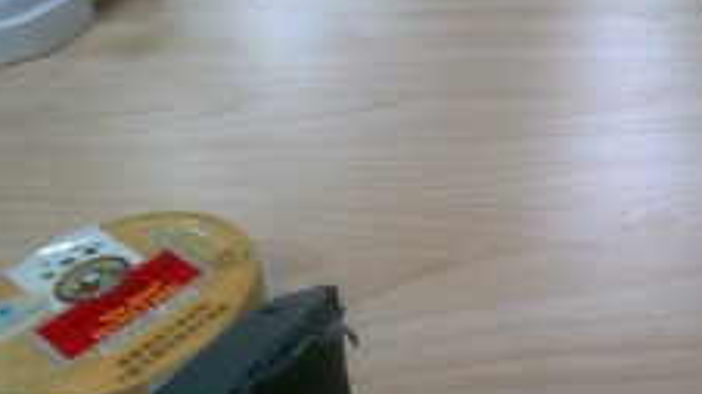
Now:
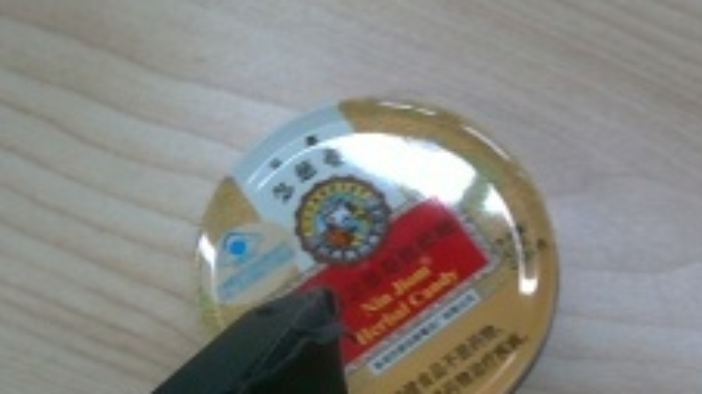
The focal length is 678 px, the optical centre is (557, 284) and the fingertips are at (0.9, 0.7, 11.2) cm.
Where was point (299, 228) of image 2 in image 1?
[57, 290]
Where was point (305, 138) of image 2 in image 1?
[70, 247]
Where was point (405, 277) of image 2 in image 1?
[138, 294]
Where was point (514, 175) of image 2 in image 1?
[224, 228]
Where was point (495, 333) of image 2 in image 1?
[208, 306]
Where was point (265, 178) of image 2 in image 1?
[35, 272]
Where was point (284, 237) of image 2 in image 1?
[44, 297]
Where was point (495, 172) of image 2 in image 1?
[211, 230]
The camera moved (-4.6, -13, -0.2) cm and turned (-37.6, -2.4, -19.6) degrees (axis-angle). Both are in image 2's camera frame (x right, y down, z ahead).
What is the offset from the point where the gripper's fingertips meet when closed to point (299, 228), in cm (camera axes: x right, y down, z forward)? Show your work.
Same point in image 1: (57, 290)
Lens distortion: small
Corrected for the turn = (57, 290) rotated by (37.6, 2.4, 19.6) degrees = (56, -463)
Shift in y = -463 − 228 = -691 px
Pixels from centre = -463 − 284 = -747 px
Depth = (focal length × move down − pixels from centre × move ahead) / shift = (678 × (-13) − (-747) × (-0.2)) / (-691) = (-8814 − 149.4) / (-691) = -8963.4 / (-691) = 13.0 cm
Right of the camera = (x − centre x) × depth / focal length = (299 − 557) × 13.0 / 678 = -4.9 cm
Down from the camera = (y − centre y) × depth / focal length = (228 − 284) × 13.0 / 678 = -1.1 cm
Offset = (right, down, depth) − fingertips = (-4.9, -1.1, 13.0) − (0.9, 0.7, 11.2) = (-5.8, -1.8, 1.8) cm
Would the fingertips close on that exact spot? no
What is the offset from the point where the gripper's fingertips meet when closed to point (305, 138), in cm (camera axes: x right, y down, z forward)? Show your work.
Same point in image 1: (70, 247)
Lens distortion: small
Corrected for the turn = (70, 247) rotated by (37.6, 2.4, 19.6) degrees = (65, -540)
Shift in y = -540 − 138 = -678 px
Pixels from centre = -540 − 284 = -824 px
Depth = (focal length × move down − pixels from centre × move ahead) / shift = (678 × (-13) − (-824) × (-0.2)) / (-678) = (-8814 − 164.8) / (-678) = -8978.8 / (-678) = 13.2 cm
Right of the camera = (x − centre x) × depth / focal length = (305 − 557) × 13.2 / 678 = -4.9 cm
Down from the camera = (y − centre y) × depth / focal length = (138 − 284) × 13.2 / 678 = -2.8 cm
Offset = (right, down, depth) − fingertips = (-4.9, -2.8, 13.2) − (0.9, 0.7, 11.2) = (-5.8, -3.5, 2.0) cm
Would the fingertips close on that exact spot? no
